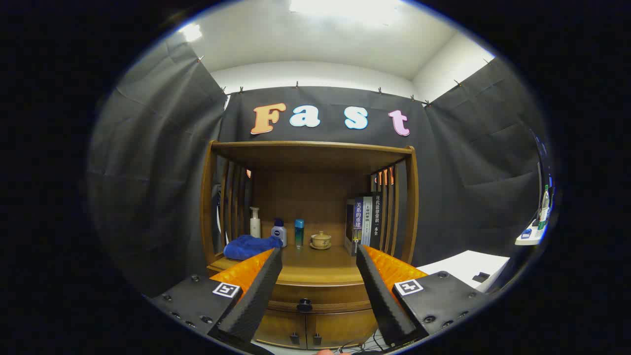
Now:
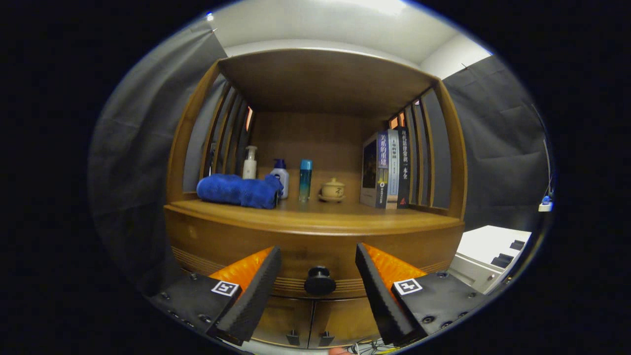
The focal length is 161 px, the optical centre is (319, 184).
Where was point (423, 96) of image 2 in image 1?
[397, 164]
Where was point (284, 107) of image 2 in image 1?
[278, 169]
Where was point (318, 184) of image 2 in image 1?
[309, 234]
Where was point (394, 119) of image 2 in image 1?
[374, 176]
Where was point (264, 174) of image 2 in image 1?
[267, 228]
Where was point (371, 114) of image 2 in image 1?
[355, 172]
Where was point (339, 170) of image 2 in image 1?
[327, 222]
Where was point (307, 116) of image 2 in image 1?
[299, 176]
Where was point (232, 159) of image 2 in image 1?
[241, 219]
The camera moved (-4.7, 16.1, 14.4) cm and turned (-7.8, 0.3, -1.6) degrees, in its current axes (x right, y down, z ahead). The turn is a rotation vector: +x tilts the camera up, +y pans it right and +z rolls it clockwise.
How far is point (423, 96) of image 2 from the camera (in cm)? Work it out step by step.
In image 1: (397, 164)
Lens distortion: too large to triangulate
Estimated depth ~ 33.5 cm
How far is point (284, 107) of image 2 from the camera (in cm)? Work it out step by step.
In image 1: (278, 169)
Lens distortion: too large to triangulate
Estimated depth ~ 54.1 cm
